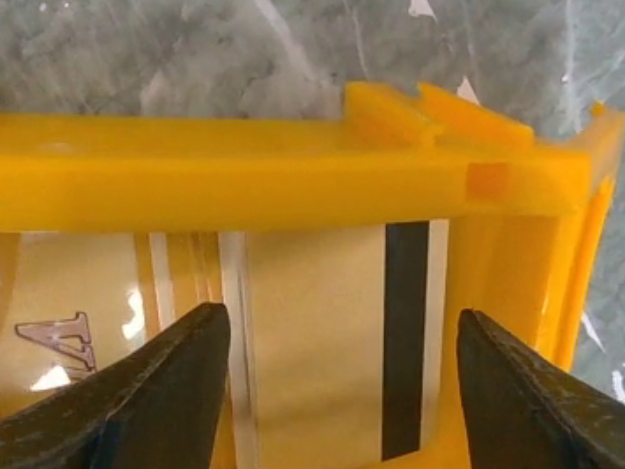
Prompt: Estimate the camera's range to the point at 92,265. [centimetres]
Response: Looks like 16.0cm.

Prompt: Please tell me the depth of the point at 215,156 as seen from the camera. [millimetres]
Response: 96mm from the camera.

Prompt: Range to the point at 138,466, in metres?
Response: Looks like 0.102m.

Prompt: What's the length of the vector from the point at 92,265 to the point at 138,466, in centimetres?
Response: Straight line: 6.8cm.

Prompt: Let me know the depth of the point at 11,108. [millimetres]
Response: Roughly 160mm from the viewpoint.

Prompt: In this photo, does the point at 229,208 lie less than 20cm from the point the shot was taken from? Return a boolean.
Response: True

